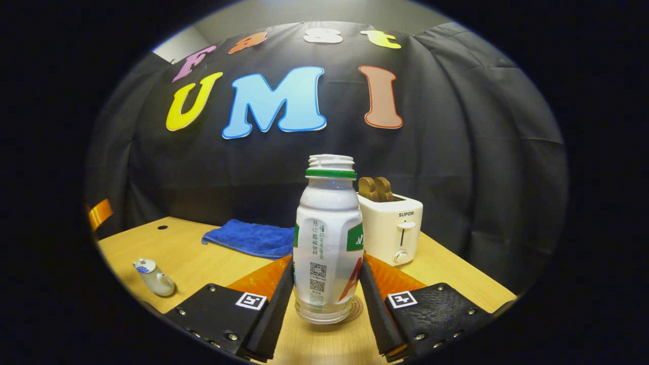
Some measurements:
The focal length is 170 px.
In this photo, of point (x=389, y=154) and point (x=220, y=269), the one closer to the camera is point (x=220, y=269).
Point (x=268, y=197) is at a depth of 490 mm.
Point (x=404, y=220) lies at roughly 269 mm from the camera.
The distance of point (x=220, y=269) from point (x=231, y=94) is about 624 mm.
Judging by eye, point (x=232, y=173) is 468 mm from the camera.
From the viewpoint of this photo, point (x=274, y=143) is 452 mm away.
The camera depth at point (x=231, y=94) is 420 mm.
